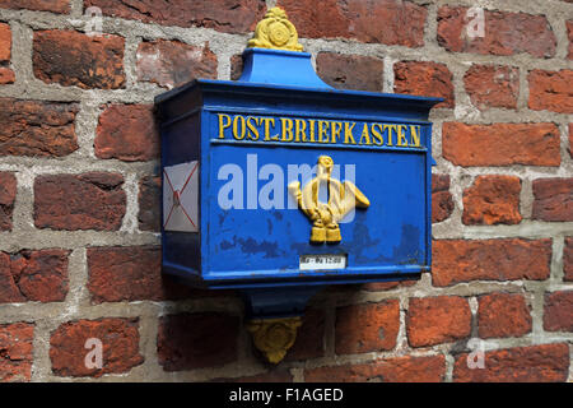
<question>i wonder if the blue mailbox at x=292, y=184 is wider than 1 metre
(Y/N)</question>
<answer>N</answer>
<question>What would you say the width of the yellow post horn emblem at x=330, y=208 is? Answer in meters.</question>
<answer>0.14</answer>
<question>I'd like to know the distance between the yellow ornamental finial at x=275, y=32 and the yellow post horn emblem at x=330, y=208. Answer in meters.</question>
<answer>0.35</answer>
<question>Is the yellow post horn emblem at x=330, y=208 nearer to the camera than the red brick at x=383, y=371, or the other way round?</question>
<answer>yellow post horn emblem</answer>
